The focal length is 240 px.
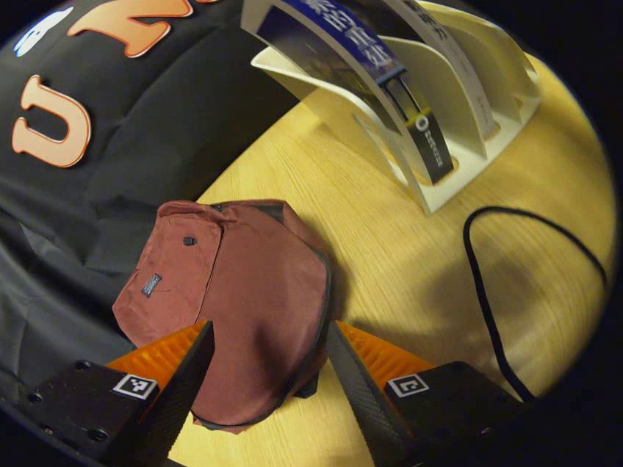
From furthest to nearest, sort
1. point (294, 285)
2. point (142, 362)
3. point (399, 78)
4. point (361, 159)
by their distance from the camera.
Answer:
point (361, 159) → point (294, 285) → point (399, 78) → point (142, 362)

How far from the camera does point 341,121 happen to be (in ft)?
0.683

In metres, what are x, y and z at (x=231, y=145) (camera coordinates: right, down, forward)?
(-0.213, -0.287, 0.592)

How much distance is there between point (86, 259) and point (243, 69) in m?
0.833

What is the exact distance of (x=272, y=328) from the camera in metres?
0.179

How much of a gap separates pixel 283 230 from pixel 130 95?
541 mm

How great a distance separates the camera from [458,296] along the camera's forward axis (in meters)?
0.159

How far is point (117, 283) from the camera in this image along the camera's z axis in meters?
0.570

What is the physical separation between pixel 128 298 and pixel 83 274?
45.2cm

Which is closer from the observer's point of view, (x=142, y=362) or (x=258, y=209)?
(x=142, y=362)

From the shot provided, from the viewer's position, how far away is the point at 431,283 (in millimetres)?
179

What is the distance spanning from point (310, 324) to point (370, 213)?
15.1 centimetres

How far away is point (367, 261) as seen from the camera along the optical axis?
0.230 m

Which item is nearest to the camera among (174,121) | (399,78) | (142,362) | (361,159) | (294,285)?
(142,362)

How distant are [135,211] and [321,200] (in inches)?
25.28

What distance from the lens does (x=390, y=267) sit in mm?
211

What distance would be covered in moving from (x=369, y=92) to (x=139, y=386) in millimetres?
235

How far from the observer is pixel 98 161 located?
0.425 meters

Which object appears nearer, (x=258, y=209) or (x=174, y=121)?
(x=258, y=209)

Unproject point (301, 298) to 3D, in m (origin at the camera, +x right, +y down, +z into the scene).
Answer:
(-0.006, 0.059, 0.181)

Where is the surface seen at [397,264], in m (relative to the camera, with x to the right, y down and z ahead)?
(0.081, 0.032, 0.208)

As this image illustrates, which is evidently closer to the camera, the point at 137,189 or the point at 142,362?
the point at 142,362

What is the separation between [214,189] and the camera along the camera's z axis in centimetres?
62.0
